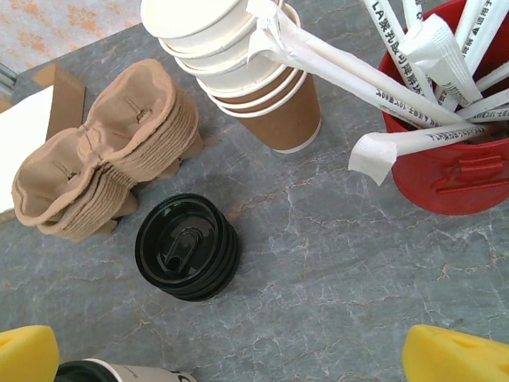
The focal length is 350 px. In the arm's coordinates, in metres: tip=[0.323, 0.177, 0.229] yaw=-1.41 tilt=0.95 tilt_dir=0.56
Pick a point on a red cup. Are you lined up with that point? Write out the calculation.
Red cup: at (458, 178)
Where the gripper would land if lowered vertically: (362, 349)
Gap right in the picture ≈ 0.080 m
Gap up in the picture ≈ 0.090 m
Picture right, in the arm's axes = (cos(yaw), sin(yaw)) = (cos(-1.41), sin(-1.41)) = (0.160, -0.987)
Picture up, in the arm's axes = (-sin(yaw), cos(yaw)) = (0.987, 0.160)
Move = gap right × picture right + gap up × picture up = 0.080 × (0.160, -0.987) + 0.090 × (0.987, 0.160) = (0.102, -0.065) m
Target = tip + move = (0.323, 0.177) + (0.102, -0.065) = (0.425, 0.112) m
Distance to move = √(0.102² + (-0.065)²) = 0.121 m
Lined up (within 0.02 m)? 0.121 ≥ 0.02, so no
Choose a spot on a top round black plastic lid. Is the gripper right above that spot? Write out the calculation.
Top round black plastic lid: at (180, 234)
Where the gripper would land if lowered vertically: (362, 349)
Gap right in the picture ≈ -0.143 m
Gap up in the picture ≈ 0.101 m
Picture right, in the arm's axes = (cos(yaw), sin(yaw)) = (cos(-1.41), sin(-1.41)) = (0.160, -0.987)
Picture up, in the arm's axes = (-sin(yaw), cos(yaw)) = (0.987, 0.160)
Move = gap right × picture right + gap up × picture up = -0.143 × (0.160, -0.987) + 0.101 × (0.987, 0.160) = (0.077, 0.157) m
Target = tip + move = (0.323, 0.177) + (0.077, 0.157) = (0.400, 0.334) m
Distance to move = √(0.077² + 0.157²) = 0.175 m
Lined up (within 0.02 m)? 0.175 ≥ 0.02, so no
